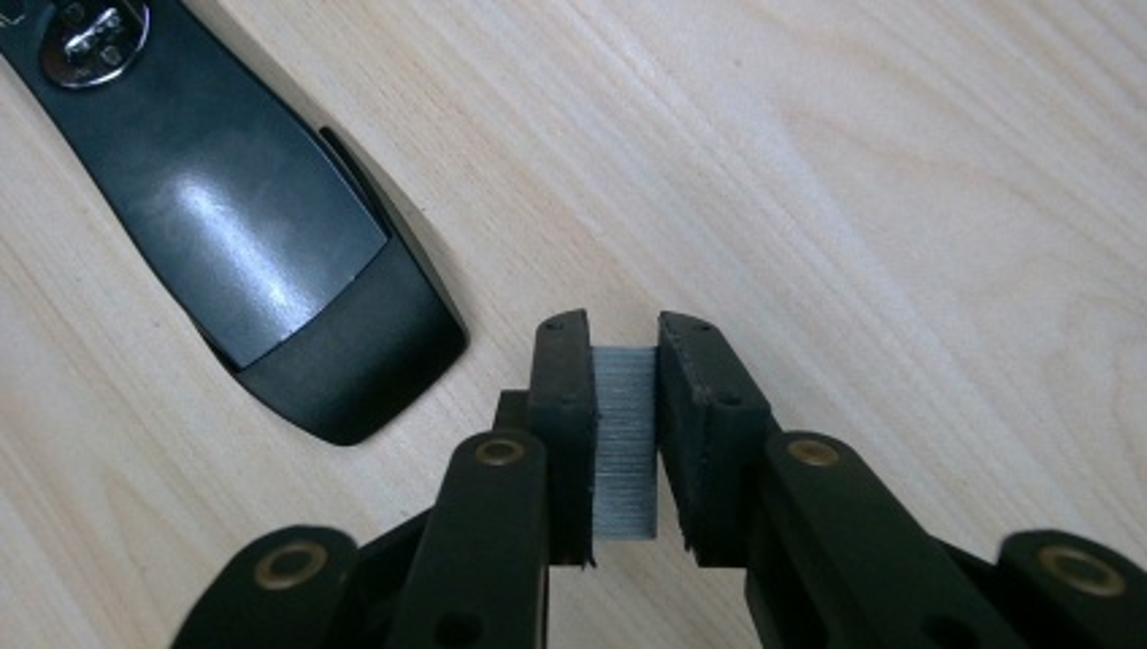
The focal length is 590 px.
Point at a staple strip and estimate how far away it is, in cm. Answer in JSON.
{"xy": [623, 447], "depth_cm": 9.5}
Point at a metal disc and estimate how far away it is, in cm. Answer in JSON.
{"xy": [93, 36], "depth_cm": 13.2}
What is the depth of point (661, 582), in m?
0.129
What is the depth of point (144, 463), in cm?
14.0
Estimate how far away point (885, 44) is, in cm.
13.6
